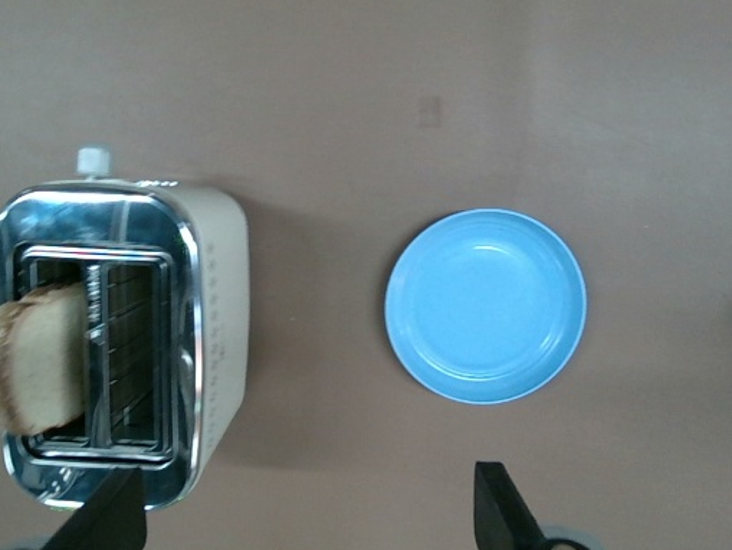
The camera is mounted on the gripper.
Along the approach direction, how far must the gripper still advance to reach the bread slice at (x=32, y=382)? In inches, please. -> 8.3 inches
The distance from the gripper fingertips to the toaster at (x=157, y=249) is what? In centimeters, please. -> 26.8 centimeters
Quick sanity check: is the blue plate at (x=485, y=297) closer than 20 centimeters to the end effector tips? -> no
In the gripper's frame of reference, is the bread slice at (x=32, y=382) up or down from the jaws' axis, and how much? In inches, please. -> 1.4 inches down
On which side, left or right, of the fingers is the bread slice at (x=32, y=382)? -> left
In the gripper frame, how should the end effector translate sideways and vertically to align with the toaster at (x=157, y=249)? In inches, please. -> 4.9 inches left and 2.1 inches up
